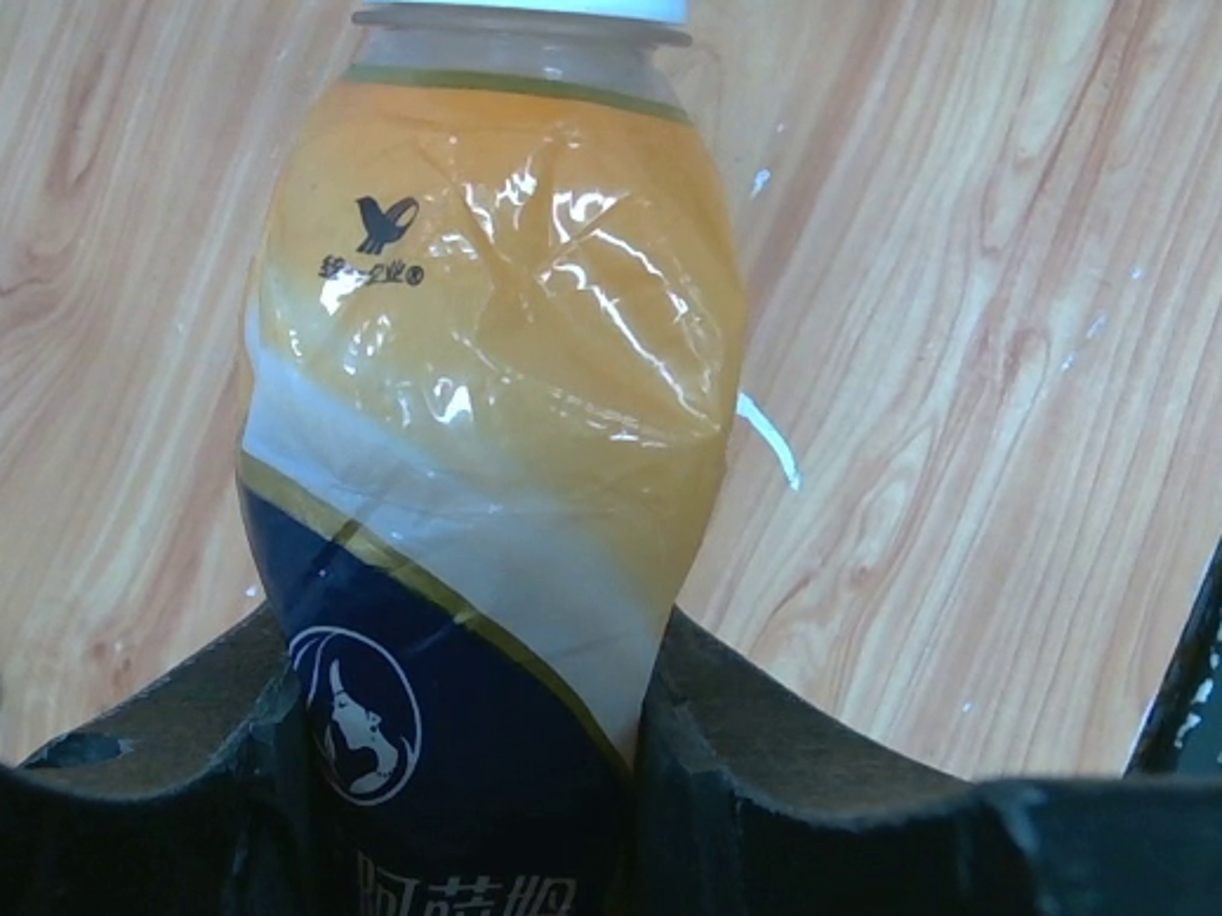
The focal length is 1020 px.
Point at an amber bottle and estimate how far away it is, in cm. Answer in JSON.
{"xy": [495, 399], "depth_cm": 7.6}
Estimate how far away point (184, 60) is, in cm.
34.0
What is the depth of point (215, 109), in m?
0.335
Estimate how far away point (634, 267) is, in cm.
8.0
